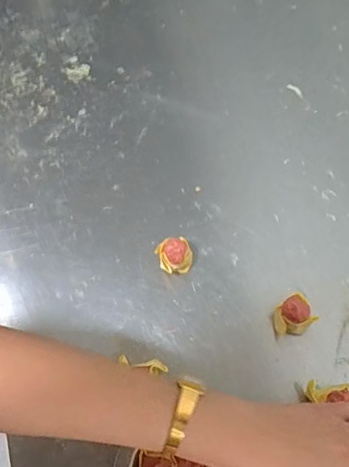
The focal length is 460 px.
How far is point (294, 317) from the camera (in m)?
0.44
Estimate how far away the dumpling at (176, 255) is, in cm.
48.5
